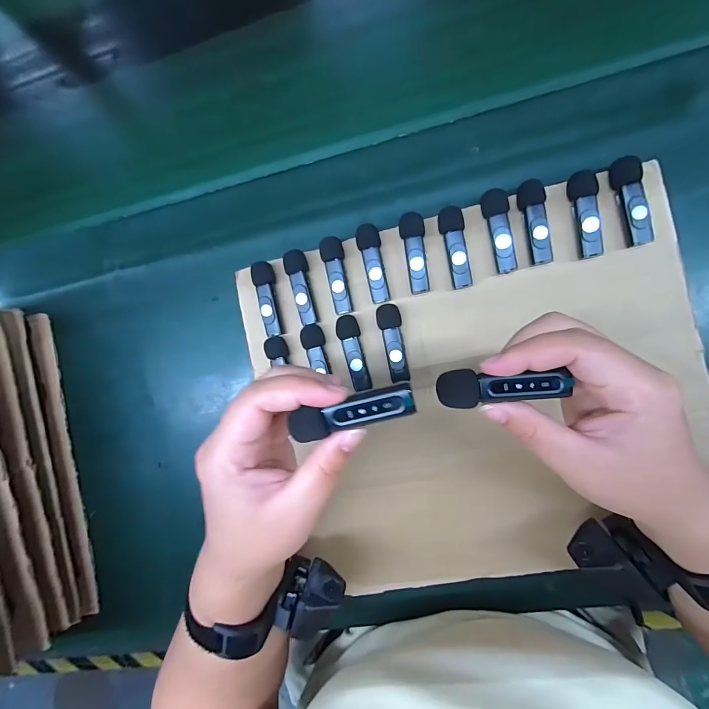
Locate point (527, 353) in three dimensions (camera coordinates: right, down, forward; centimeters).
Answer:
(8.3, -0.1, 17.2)

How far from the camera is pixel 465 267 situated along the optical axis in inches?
11.01

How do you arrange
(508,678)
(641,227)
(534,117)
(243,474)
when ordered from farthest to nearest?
(534,117), (641,227), (508,678), (243,474)

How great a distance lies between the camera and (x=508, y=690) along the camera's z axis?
0.201 m

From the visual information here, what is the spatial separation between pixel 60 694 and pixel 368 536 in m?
1.457

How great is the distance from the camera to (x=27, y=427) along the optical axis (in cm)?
32.4

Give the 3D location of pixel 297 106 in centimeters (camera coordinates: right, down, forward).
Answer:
(-5.3, -23.1, 33.5)

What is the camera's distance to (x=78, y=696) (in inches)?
43.64

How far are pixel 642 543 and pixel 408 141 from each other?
34.5 centimetres

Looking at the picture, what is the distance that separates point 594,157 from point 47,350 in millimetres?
521

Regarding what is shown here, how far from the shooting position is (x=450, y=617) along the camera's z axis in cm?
30.3

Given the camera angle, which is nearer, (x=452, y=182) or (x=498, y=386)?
(x=498, y=386)

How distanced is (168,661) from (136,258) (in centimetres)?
33.6

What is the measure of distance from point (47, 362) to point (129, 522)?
0.181 meters

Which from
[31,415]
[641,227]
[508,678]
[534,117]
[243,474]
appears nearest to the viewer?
[243,474]

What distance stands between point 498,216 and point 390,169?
104mm

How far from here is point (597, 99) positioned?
0.286 m

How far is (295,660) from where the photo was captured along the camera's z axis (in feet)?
1.255

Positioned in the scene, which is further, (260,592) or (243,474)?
(260,592)

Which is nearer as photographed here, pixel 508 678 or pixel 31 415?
pixel 508 678

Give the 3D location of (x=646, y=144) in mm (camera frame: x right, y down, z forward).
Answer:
(223, -160, 274)

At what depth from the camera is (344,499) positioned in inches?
13.85

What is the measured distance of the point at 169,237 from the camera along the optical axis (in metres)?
0.344
